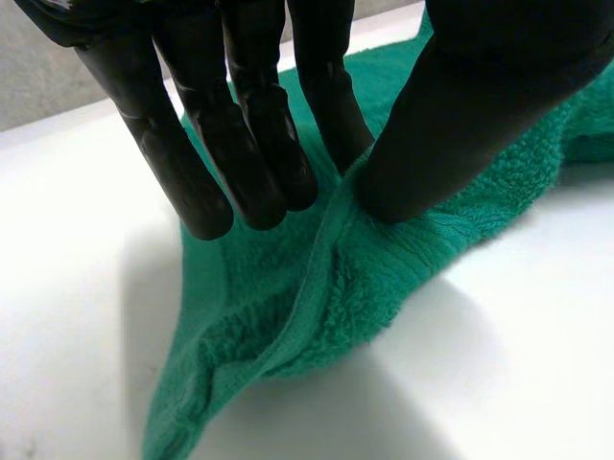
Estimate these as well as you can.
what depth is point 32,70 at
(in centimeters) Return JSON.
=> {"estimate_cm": 50.2}
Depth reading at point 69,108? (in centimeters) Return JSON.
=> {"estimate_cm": 53.5}
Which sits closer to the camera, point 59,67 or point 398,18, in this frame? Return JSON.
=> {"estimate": "point 59,67"}
